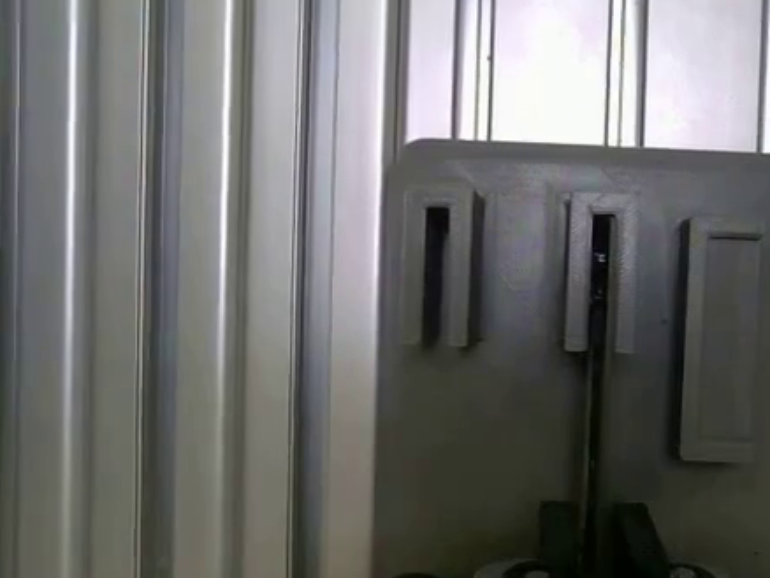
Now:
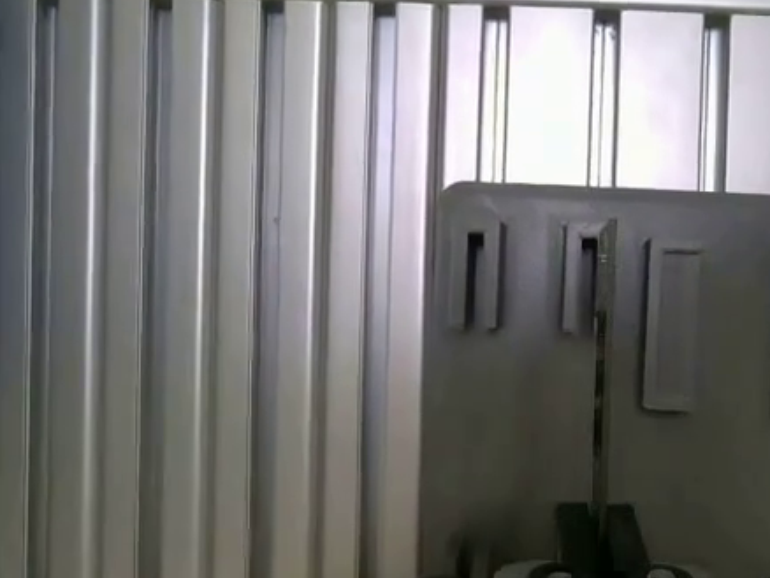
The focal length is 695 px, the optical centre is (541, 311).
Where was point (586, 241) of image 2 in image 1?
[599, 219]
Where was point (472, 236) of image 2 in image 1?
[432, 211]
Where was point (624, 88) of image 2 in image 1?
[654, 11]
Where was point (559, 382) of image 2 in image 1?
[562, 417]
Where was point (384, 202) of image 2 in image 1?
[322, 168]
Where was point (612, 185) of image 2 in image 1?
[636, 145]
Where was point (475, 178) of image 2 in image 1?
[447, 134]
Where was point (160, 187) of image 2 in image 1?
[20, 145]
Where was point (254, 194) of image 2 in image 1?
[145, 155]
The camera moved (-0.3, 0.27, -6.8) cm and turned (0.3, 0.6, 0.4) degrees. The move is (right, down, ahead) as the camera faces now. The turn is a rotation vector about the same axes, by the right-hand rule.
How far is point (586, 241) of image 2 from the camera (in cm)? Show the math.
In image 1: (599, 219)
Lens distortion: small
Corrected for the turn = (599, 219) rotated by (-0.3, -0.6, -0.4) degrees = (591, 222)
Disparity in y = 222 - 241 = -19 px
Pixels from centre = 222 - 311 = -89 px
Depth = (focal length * move down - pixels from centre * move ahead) / disparity = (695 * 0.27 - (-89) * (-6.8)) / (-19) = (187.65 - 605.2) / (-19) = -417.55 / (-19) = 22.0 cm
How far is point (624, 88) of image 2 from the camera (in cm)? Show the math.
In image 1: (654, 11)
Lens distortion: small
Corrected for the turn = (654, 11) rotated by (-0.3, -0.6, -0.4) degrees = (644, 15)
Disparity in y = 15 - 88 = -73 px
Pixels from centre = 15 - 311 = -296 px
Depth = (focal length * move down - pixels from centre * move ahead) / disparity = (695 * 0.27 - (-296) * (-6.8)) / (-73) = (187.65 - 2012.8) / (-73) = -1825.15 / (-73) = 25.0 cm
